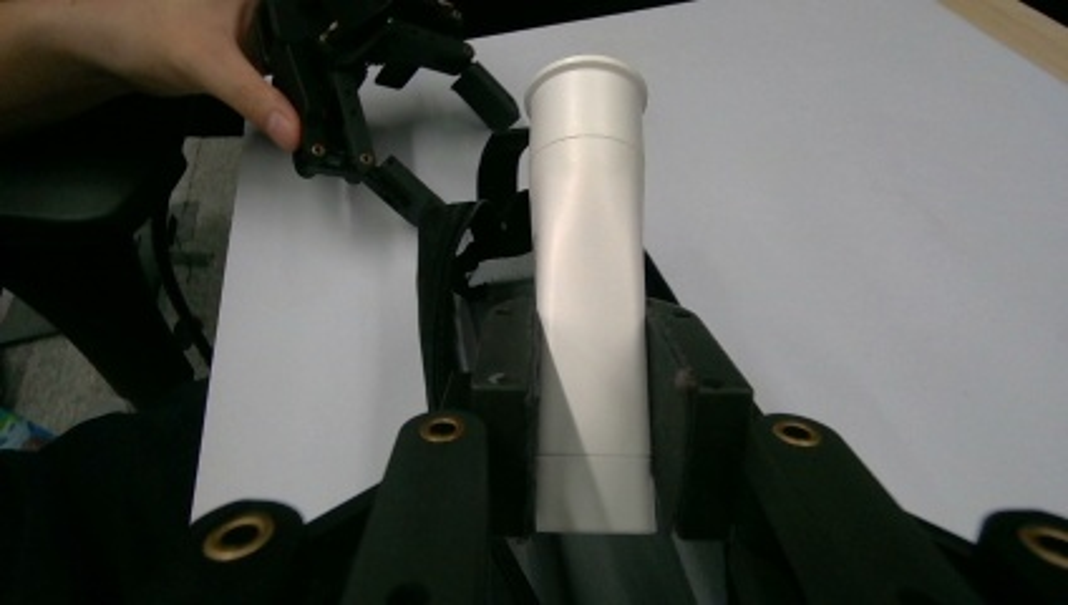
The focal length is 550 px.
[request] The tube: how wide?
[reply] 1.9 centimetres.
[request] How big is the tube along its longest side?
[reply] 9.1 centimetres.
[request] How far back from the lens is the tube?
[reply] 9.7 centimetres.
